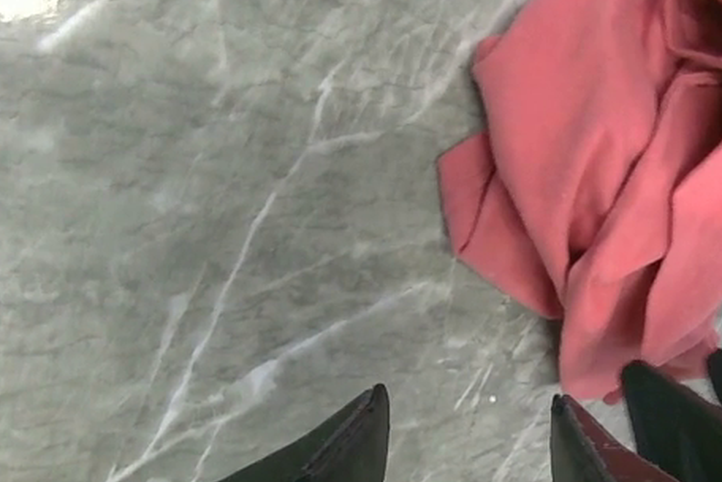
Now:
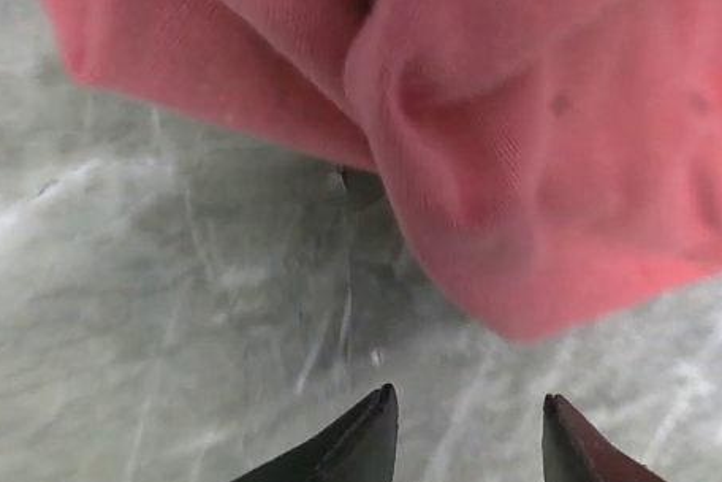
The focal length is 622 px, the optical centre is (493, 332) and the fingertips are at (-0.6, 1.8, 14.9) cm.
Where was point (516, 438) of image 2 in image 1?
[542, 468]
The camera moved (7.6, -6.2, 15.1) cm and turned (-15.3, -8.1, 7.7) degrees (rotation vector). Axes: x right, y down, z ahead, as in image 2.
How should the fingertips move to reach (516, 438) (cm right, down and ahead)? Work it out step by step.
Match in image 1: (542, 468)
Lens distortion: small
With the camera's turn undone = (542, 468) rotated by (15.3, 8.1, -7.7) degrees = (637, 287)
Shift in y = 287 - 438 = -151 px
Pixels from centre = 287 - 332 = -45 px
Depth = (focal length * move down - pixels from centre * move ahead) / shift = (622 * (-6.2) - (-45) * 15.1) / (-151) = (-3856.4 - (-679.5)) / (-151) = -3176.9 / (-151) = 21.0 cm
Right of the camera = (x - centre x) * depth / focal length = (516 - 493) * 21.0 / 622 = 0.8 cm
Down from the camera = (y - centre y) * depth / focal length = (438 - 332) * 21.0 / 622 = 3.6 cm
Offset = (right, down, depth) - fingertips = (0.8, 3.6, 21.0) - (-0.6, 1.8, 14.9) = (1.4, 1.8, 6.1) cm
Is that point where the fingertips would close? no
